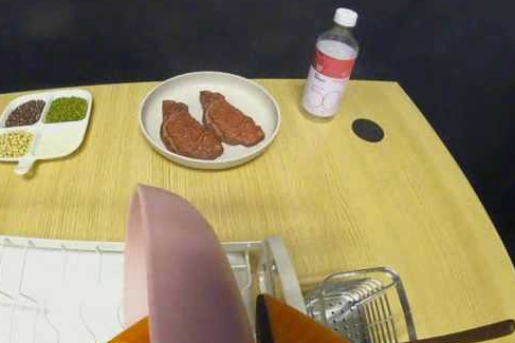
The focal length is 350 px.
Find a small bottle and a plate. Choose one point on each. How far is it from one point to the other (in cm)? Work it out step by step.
Small bottle: pixel (337, 46), depth: about 40.0 cm
Plate: pixel (243, 94), depth: about 49.8 cm
Difference in the image plane: about 12.7 cm
Depth difference = 49.8 - 40.0 = 9.8 cm
Total distance = sqrt(difference in the image plane^2 + depth difference^2) = sqrt(12.7^2 + 9.8^2) = 16.0 cm
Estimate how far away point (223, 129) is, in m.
0.439
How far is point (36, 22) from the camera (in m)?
0.486
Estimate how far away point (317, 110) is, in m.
0.468
